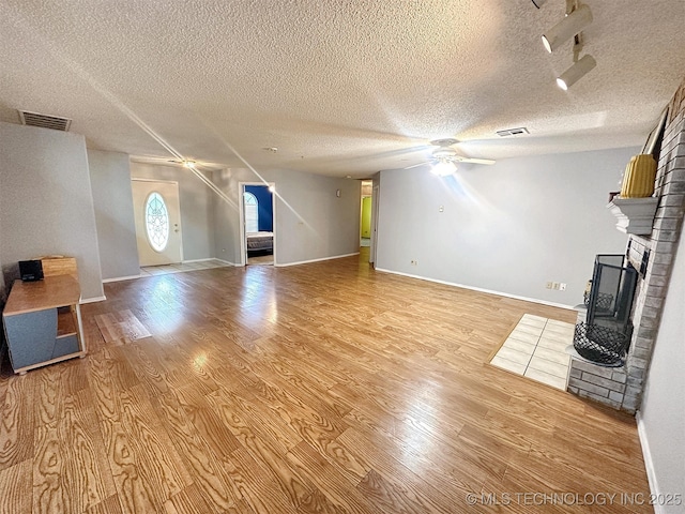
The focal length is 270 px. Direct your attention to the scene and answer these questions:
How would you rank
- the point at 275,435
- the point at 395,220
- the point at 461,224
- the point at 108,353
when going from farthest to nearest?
the point at 395,220, the point at 461,224, the point at 108,353, the point at 275,435

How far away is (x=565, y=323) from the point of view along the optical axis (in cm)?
348

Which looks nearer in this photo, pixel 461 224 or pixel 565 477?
pixel 565 477

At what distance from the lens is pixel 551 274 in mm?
4133

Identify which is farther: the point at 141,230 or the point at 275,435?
the point at 141,230

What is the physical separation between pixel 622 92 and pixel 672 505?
2.52 metres

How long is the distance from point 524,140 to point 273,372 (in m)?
3.85

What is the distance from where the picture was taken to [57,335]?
238 centimetres

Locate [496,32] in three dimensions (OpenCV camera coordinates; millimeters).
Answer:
(797, -1163, 1405)

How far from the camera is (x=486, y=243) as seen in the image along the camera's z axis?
187 inches

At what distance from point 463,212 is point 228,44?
4471mm

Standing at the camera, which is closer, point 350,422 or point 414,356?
point 350,422

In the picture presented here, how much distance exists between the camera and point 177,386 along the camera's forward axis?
214 cm

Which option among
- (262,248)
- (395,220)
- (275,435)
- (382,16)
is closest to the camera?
(382,16)

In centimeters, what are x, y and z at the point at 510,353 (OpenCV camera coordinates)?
(169, 98, 273)

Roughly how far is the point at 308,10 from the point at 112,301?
182 inches

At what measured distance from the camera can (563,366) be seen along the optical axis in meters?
2.50

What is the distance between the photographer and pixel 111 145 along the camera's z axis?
13.7 ft

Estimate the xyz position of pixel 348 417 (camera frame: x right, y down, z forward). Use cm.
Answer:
(4, 110, 186)

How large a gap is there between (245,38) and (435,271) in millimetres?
4888

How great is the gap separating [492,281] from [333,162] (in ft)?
11.9

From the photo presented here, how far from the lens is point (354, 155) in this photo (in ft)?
14.7

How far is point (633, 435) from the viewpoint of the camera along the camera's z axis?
1.75 m
